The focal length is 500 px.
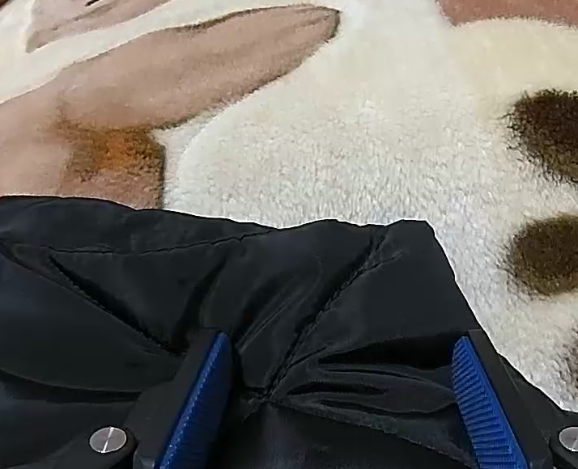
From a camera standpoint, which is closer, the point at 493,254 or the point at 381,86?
the point at 493,254

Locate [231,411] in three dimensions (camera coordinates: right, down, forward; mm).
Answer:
(-15, 43, 116)

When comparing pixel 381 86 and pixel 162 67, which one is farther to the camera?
pixel 162 67

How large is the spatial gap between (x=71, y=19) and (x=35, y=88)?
0.366 feet

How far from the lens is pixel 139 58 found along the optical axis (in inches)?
9.81

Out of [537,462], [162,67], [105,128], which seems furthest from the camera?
[162,67]

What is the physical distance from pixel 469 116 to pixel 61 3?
15.67 inches

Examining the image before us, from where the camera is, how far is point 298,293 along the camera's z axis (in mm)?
129

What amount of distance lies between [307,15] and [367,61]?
0.061m

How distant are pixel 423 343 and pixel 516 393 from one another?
0.033 meters

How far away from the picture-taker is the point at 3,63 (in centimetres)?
33.8

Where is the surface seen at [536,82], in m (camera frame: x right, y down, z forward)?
(0.088, -0.055, 0.157)

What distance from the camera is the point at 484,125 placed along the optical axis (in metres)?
0.152

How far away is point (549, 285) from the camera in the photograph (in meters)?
0.117

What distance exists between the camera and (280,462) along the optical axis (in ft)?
0.336

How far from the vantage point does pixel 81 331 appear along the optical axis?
13.9 cm

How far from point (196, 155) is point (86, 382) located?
0.090 m

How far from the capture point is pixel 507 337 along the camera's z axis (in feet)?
0.373

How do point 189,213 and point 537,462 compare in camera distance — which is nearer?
point 537,462

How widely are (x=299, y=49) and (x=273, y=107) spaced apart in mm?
42

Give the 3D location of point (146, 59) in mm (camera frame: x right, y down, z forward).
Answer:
(-77, -92, 246)

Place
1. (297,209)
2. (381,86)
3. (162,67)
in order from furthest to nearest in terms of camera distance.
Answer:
(162,67) → (381,86) → (297,209)

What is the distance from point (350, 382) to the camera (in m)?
0.113
